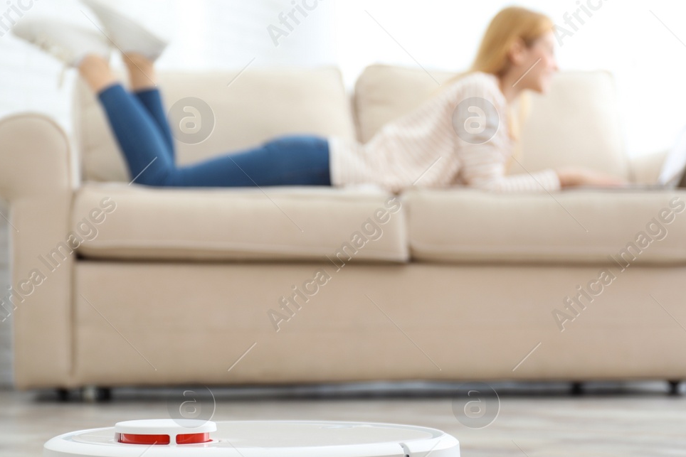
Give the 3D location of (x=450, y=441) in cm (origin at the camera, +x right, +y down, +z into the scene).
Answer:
(9, 18, 86)

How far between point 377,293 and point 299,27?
2.24 metres

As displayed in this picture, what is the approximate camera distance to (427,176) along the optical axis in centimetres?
294

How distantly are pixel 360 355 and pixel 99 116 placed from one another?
1269 millimetres

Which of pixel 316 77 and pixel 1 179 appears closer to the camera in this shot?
pixel 1 179

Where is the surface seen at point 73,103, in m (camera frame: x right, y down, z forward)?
(-0.88, -0.41, 3.39)

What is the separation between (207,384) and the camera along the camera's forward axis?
257cm

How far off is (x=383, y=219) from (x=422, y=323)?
286 millimetres

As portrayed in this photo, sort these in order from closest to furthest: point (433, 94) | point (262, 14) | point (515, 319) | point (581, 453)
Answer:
point (581, 453) → point (515, 319) → point (433, 94) → point (262, 14)

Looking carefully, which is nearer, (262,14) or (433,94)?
(433,94)

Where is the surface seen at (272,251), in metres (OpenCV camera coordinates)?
(-0.17, 0.06, 2.54)

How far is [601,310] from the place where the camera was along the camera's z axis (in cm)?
266

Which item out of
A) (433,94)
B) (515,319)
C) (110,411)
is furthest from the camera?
(433,94)

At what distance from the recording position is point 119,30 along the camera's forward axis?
289cm

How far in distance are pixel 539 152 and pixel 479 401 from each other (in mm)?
1120

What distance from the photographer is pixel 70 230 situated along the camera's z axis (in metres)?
2.53

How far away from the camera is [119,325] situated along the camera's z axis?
251 centimetres

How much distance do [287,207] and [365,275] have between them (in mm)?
263

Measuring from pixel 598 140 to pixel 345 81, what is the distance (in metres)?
1.14

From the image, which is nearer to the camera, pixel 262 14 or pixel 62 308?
pixel 62 308

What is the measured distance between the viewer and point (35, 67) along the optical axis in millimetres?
3541

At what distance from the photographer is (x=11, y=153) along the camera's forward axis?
2.56 metres

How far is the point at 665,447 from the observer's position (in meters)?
1.53
